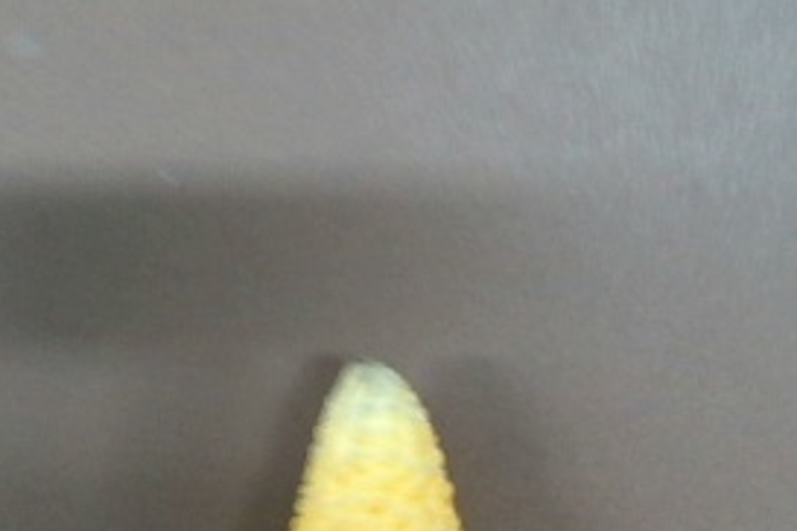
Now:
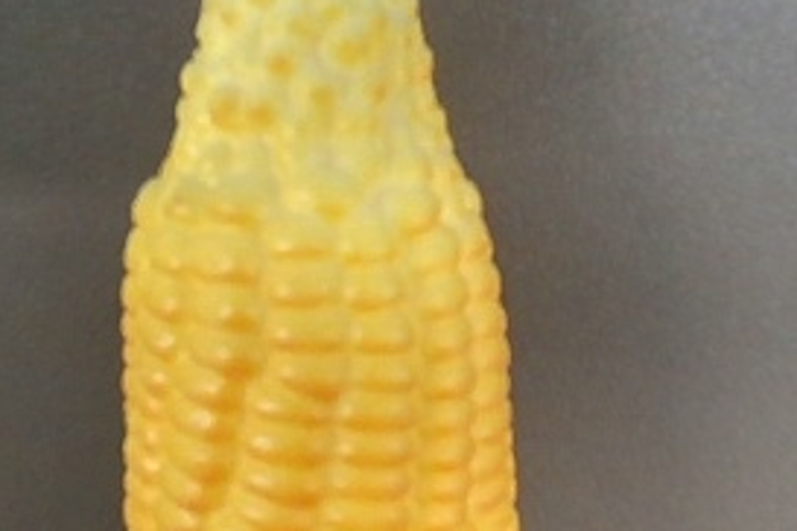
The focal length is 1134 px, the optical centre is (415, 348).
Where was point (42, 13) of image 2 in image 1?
[161, 484]
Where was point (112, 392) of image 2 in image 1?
out of view
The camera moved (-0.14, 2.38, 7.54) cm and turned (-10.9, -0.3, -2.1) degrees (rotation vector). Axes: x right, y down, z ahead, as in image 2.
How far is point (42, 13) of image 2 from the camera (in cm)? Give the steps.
Match in image 1: (161, 484)
Lens distortion: small
Corrected for the turn = (161, 484) rotated by (10.9, 0.3, 2.1) degrees = (167, 258)
Shift in y = 258 - 13 = 245 px
Pixels from centre = 258 - 348 = -90 px
Depth = (focal length × move down - pixels from centre × move ahead) / shift = (1134 × 2.38 - (-90) × 7.54) / 245 = (2698.92 - (-678.6)) / 245 = 3377.52 / 245 = 13.8 cm
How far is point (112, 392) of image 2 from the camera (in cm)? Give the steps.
Match in image 1: out of view, so can't triangulate
Estimated depth ≈ 15.3 cm
